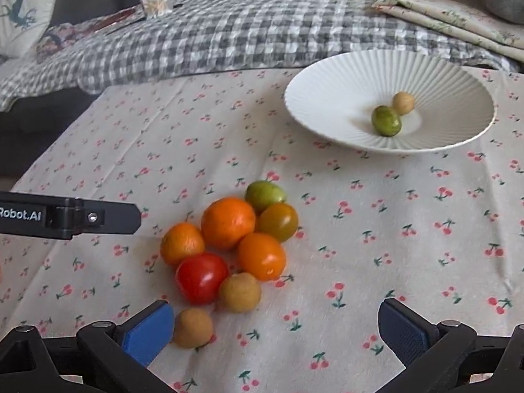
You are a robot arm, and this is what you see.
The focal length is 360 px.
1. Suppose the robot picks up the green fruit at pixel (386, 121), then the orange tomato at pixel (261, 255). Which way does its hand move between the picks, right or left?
left
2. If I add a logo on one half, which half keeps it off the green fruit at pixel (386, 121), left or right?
left
